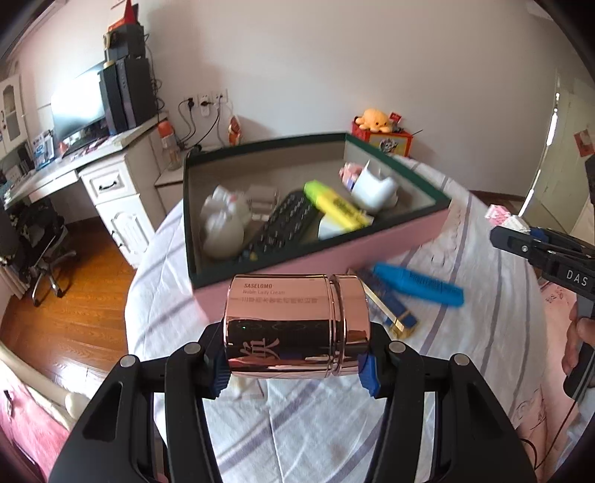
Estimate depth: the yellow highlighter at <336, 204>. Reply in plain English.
22.8 cm.

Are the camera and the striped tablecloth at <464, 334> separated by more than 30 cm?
No

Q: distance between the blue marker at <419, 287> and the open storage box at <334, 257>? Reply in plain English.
roughly 9.0 cm

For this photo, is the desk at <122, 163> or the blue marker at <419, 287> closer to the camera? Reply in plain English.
The blue marker is closest.

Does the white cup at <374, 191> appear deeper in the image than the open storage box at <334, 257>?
Yes

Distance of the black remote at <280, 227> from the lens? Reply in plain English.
About 23.6 cm.

